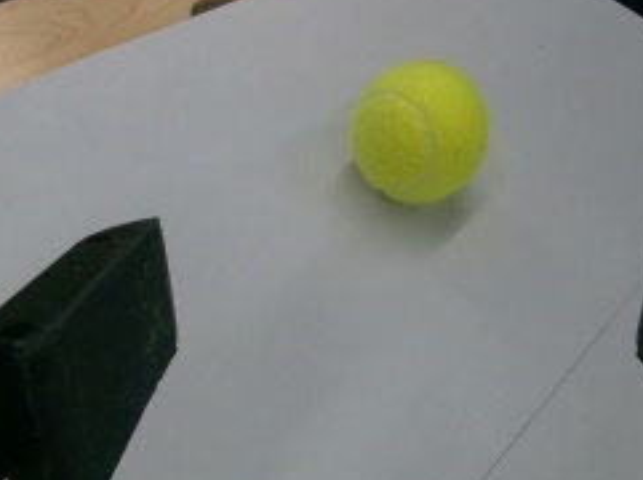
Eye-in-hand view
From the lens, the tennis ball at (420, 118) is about 25.2 centimeters away.
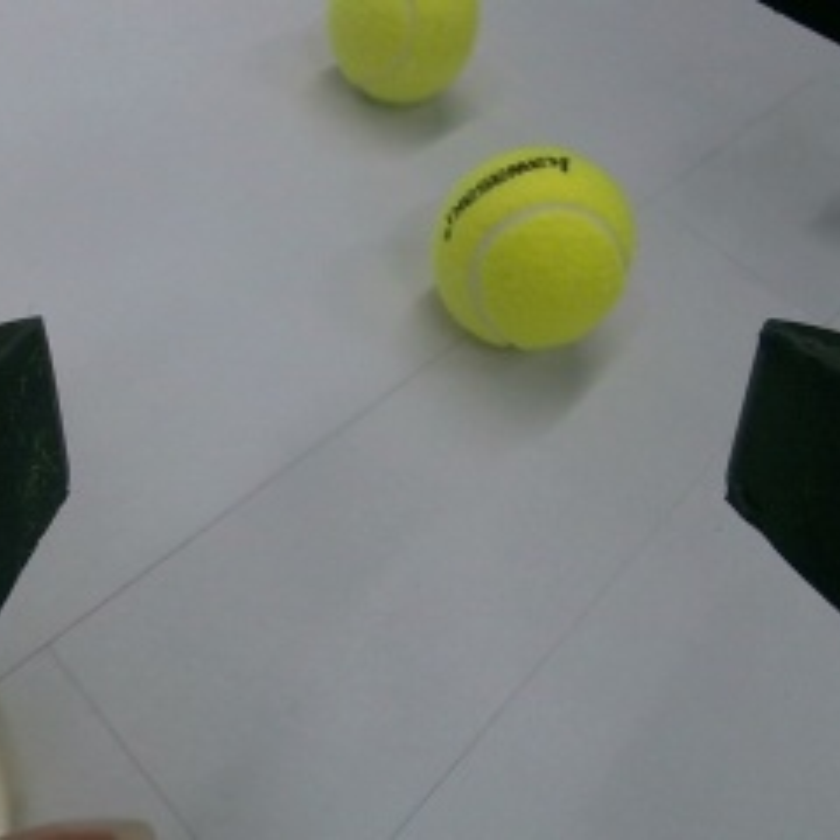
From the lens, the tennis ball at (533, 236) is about 22.9 centimeters away.
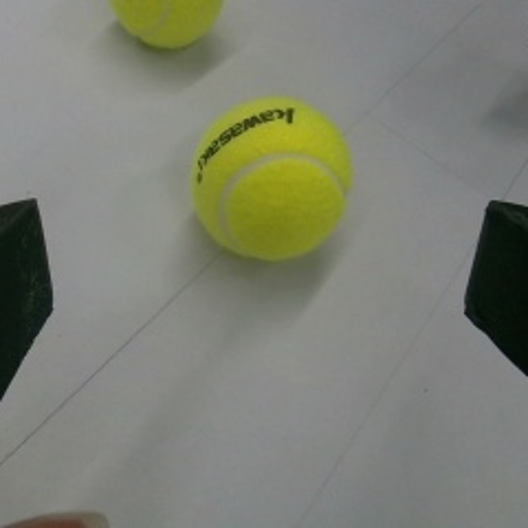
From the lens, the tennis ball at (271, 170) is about 17.2 centimeters away.
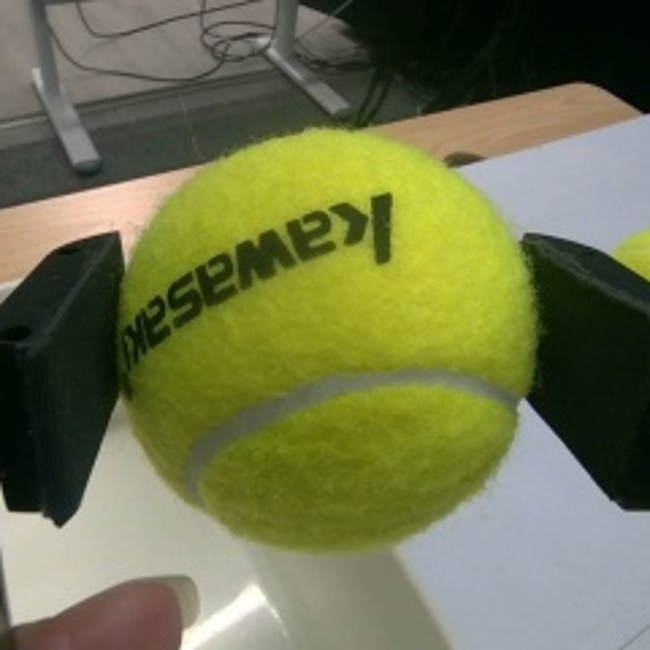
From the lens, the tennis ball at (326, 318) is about 7.8 centimeters away.
